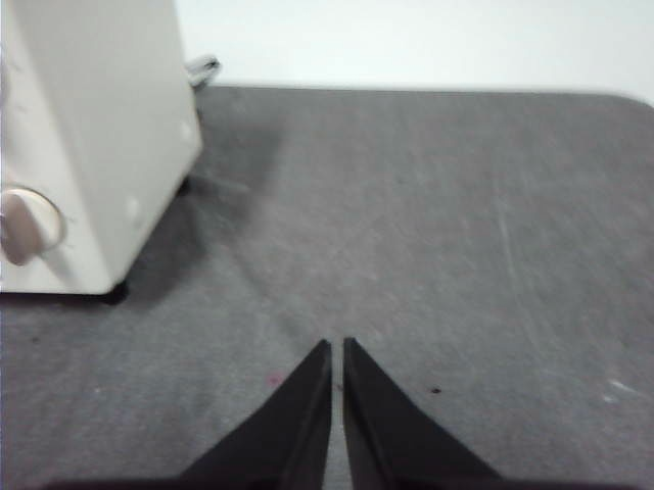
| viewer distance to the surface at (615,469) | 214 millimetres |
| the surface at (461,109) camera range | 615 millimetres |
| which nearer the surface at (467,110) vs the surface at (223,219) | The surface at (223,219) |
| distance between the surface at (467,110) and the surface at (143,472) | 556 millimetres |
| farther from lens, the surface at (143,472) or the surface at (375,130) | The surface at (375,130) |
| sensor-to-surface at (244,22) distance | 620 millimetres |
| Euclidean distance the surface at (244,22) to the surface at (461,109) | 312 millimetres |
